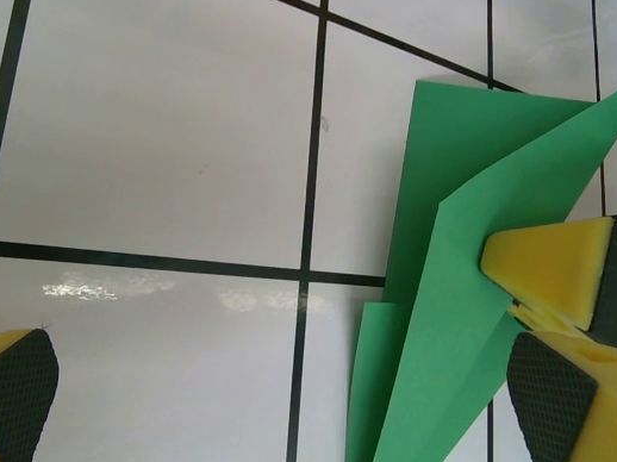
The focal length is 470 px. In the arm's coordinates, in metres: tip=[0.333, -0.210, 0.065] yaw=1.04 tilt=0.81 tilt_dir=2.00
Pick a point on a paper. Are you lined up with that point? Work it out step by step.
Paper: at (522, 173)
Going straight down, the gripper lands at: (184, 322)
Error right in the picture: about 0.117 m
Error up in the picture: about 0.051 m
Picture right, in the arm's axes = (cos(yaw), sin(yaw)) = (cos(1.04), sin(1.04)) = (0.506, 0.862)
Picture up, in the arm's axes = (-sin(yaw), cos(yaw)) = (-0.862, 0.506)
Move = error right * picture right + error up * picture up = 0.117 * (0.506, 0.862) + 0.051 * (-0.862, 0.506) = (0.015, 0.127) m
Target = tip + move = (0.333, -0.210) + (0.015, 0.127) = (0.348, -0.083) m
Distance to move = sqrt(0.015^2 + 0.127^2) = 0.128 m
Lined up (within 0.02 m)? 0.128 >= 0.02, so no
